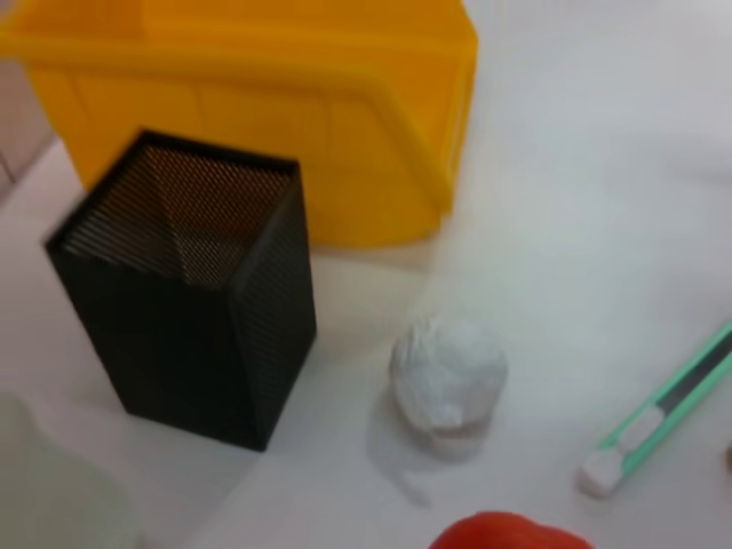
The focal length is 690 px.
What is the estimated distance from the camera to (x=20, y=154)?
0.437m

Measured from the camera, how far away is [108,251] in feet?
0.916

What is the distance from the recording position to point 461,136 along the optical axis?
1.326ft

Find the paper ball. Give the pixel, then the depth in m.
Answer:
[448,371], 0.296 m

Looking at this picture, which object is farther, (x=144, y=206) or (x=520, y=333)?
(x=520, y=333)

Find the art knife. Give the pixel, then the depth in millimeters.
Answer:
[663, 405], 313 millimeters

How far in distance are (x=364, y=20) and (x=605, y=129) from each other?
0.173m

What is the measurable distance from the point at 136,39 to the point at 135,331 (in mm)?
241

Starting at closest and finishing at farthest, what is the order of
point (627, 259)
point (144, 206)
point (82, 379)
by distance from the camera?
point (144, 206) < point (82, 379) < point (627, 259)

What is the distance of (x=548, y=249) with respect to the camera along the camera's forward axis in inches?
15.35

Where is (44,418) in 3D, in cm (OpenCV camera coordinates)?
(-14.6, 6.5, 32.7)

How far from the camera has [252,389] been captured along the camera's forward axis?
0.906 feet

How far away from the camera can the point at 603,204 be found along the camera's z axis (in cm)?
41.3

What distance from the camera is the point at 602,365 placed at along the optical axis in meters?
0.339

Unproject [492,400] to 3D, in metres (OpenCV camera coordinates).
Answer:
(0.058, 0.053, 0.302)

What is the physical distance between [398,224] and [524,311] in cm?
8.0

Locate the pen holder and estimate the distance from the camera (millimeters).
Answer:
(196,297), 236 millimeters

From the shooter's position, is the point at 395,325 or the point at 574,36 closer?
the point at 395,325

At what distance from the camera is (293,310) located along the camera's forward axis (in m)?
0.304

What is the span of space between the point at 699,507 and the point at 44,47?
345mm
